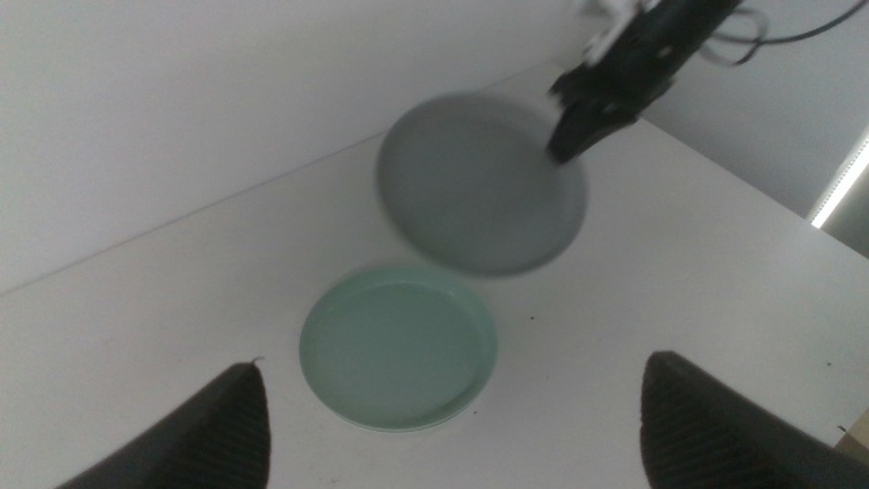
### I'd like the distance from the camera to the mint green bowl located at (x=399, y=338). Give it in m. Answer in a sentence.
In this image, the depth of the mint green bowl located at (x=399, y=338) is roughly 0.594m.

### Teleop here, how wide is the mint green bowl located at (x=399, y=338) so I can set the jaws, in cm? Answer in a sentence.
The physical width of the mint green bowl located at (x=399, y=338) comes out to 18.5cm.

